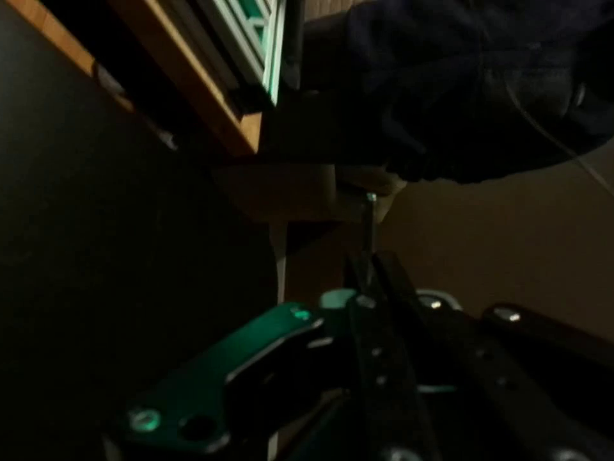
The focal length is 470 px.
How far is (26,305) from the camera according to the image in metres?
0.287

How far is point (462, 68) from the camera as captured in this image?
102.4cm

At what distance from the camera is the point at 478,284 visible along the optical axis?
1876 mm

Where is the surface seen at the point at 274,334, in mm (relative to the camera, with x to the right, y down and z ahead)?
(-8, 25, 111)

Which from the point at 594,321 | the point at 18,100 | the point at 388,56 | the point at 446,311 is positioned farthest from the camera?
the point at 594,321

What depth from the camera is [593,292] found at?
1726 millimetres

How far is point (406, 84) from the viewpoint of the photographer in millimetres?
1074

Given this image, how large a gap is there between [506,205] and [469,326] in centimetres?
191.5

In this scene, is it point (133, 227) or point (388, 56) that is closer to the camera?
point (133, 227)

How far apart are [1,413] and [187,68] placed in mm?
297

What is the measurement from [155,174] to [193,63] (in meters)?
0.105

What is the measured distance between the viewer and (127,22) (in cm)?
36.3

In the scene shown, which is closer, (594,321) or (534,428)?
(534,428)

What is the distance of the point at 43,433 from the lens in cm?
29.1

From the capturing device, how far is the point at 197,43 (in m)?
0.407

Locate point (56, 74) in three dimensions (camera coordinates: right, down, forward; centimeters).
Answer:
(-17.7, -11.0, 32.4)

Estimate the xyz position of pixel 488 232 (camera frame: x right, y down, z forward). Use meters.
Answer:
(0.713, 0.009, 1.887)

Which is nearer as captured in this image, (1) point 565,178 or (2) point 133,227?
(2) point 133,227

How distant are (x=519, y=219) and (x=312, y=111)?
1.049 meters

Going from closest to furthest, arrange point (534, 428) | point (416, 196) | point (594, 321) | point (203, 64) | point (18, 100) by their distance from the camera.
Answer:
point (534, 428)
point (18, 100)
point (203, 64)
point (594, 321)
point (416, 196)

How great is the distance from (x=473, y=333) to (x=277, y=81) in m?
0.434

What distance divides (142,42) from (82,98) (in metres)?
0.073

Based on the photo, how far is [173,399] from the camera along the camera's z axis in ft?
0.292
